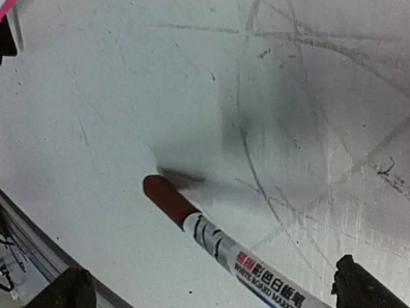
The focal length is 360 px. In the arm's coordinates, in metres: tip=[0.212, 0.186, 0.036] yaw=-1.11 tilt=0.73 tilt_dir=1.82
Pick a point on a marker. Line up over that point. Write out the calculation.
Marker: pixel (250, 262)
Where the gripper would land: (248, 262)
Error right in the picture: about 0.000 m
Error up in the picture: about -0.001 m
Picture right, in the arm's axes = (cos(yaw), sin(yaw)) = (cos(-1.11), sin(-1.11)) = (0.445, -0.896)
Picture up, in the arm's axes = (-sin(yaw), cos(yaw)) = (0.896, 0.445)
Move = error right * picture right + error up * picture up = 0.000 * (0.445, -0.896) + (-0.001) * (0.896, 0.445) = (-0.001, 0.000) m
Target = tip + move = (0.212, 0.186) + (-0.001, 0.000) = (0.211, 0.186) m
Length of the move = sqrt((-0.001)^2 + 0.000^2) = 0.001 m
Lined up already (within 0.02 m)? 0.001 < 0.02, so yes
